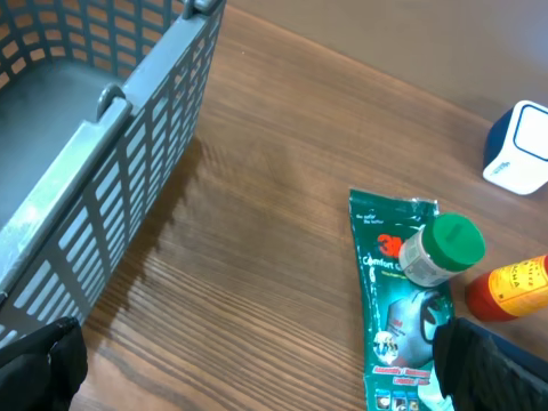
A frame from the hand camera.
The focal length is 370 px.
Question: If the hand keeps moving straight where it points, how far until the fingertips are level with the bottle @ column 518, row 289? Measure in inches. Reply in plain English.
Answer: Along the gripper's pointing direction, the bottle @ column 518, row 289 lies ahead of the fingertips by 10.3 inches.

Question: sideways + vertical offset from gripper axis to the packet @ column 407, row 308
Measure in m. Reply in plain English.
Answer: Aligning the claw with the packet @ column 407, row 308 in gripper coordinates takes 0.172 metres to the right and 0.238 metres down.

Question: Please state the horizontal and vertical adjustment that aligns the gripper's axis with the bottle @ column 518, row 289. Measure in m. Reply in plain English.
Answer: The in-plane displacement from the gripper axis to the bottle @ column 518, row 289 amounts to 0.287 metres to the right and 0.195 metres down.

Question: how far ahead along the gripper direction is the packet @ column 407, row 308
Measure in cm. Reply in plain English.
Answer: The forward distance from the fingertips along the tool axis to the packet @ column 407, row 308 is 27.9 centimetres.

